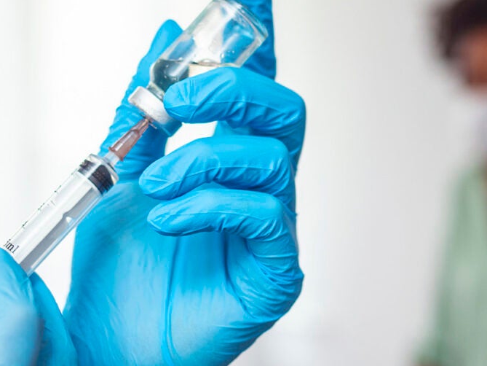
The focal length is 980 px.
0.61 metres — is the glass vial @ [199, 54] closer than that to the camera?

Yes

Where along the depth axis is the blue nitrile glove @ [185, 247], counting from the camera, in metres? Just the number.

0.355

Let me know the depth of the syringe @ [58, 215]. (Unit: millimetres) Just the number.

319

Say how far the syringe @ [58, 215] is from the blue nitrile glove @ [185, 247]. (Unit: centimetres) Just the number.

5.5

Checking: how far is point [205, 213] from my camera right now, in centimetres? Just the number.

31.7

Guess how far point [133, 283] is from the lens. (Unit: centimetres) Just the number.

35.1

